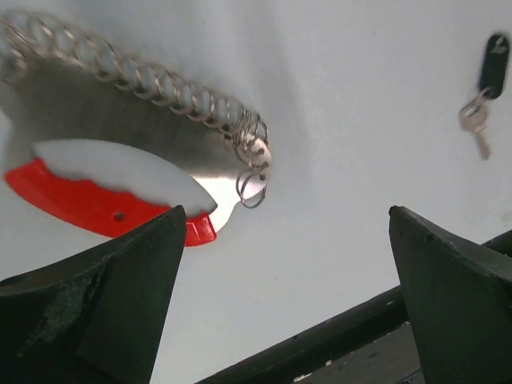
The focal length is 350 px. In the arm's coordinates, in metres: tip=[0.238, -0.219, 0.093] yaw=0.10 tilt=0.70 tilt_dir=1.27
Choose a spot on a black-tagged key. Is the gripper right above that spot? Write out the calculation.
Black-tagged key: at (498, 50)
Going straight down, the gripper lands at: (247, 173)
Gap right in the image ≈ 0.192 m
Gap up in the image ≈ 0.079 m
Image right, in the arm's axes = (cos(yaw), sin(yaw)) = (cos(0.10), sin(0.10)) = (0.995, 0.100)
Image up, in the arm's axes = (-sin(yaw), cos(yaw)) = (-0.100, 0.995)
Move = gap right * image right + gap up * image up = 0.192 * (0.995, 0.100) + 0.079 * (-0.100, 0.995) = (0.183, 0.098) m
Goal = tip + move = (0.238, -0.219) + (0.183, 0.098) = (0.421, -0.121) m
Length of the move = sqrt(0.183^2 + 0.098^2) = 0.208 m
Lined up (within 0.02 m)? 0.208 >= 0.02, so no
